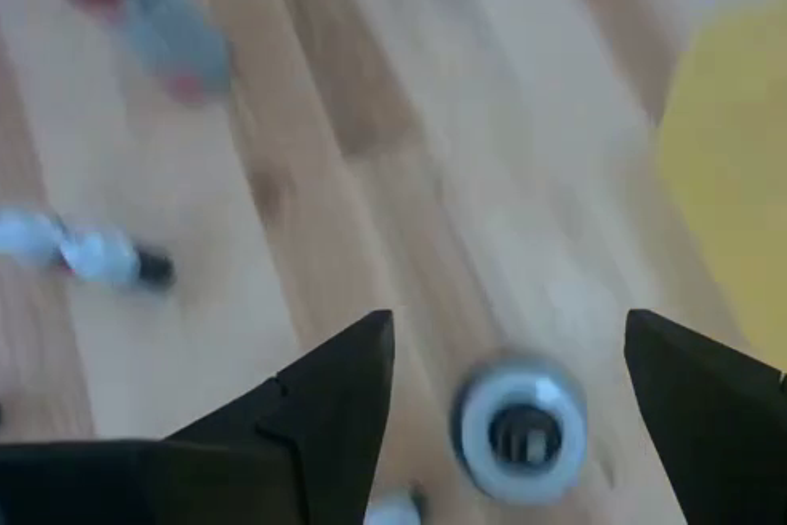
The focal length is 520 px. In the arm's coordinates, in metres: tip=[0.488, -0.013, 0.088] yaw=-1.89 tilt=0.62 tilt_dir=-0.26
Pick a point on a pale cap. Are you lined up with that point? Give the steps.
Pale cap: at (522, 423)
Where the gripper would land, going straight down: (497, 351)
Offset right in the picture ≈ 0.002 m
Offset up in the picture ≈ -0.019 m
Picture right, in the arm's axes = (cos(yaw), sin(yaw)) = (cos(-1.89), sin(-1.89)) = (-0.314, -0.949)
Picture up, in the arm's axes = (-sin(yaw), cos(yaw)) = (0.949, -0.314)
Move = offset right × picture right + offset up × picture up = 0.002 × (-0.314, -0.949) + (-0.019) × (0.949, -0.314) = (-0.019, 0.004) m
Goal = tip + move = (0.488, -0.013) + (-0.019, 0.004) = (0.469, -0.009) m
Distance to move = √((-0.019)² + 0.004²) = 0.019 m
Lined up (within 0.02 m)? 0.019 < 0.02, so yes
